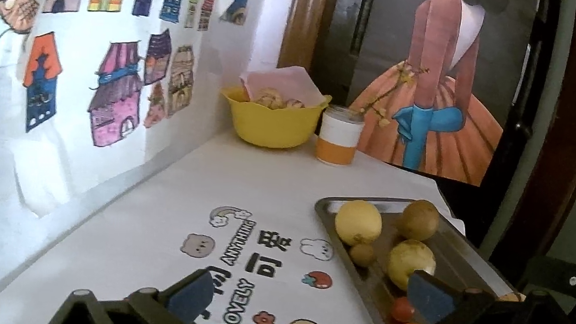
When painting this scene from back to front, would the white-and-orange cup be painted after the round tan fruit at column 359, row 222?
no
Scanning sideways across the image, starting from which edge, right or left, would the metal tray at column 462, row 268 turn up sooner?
right
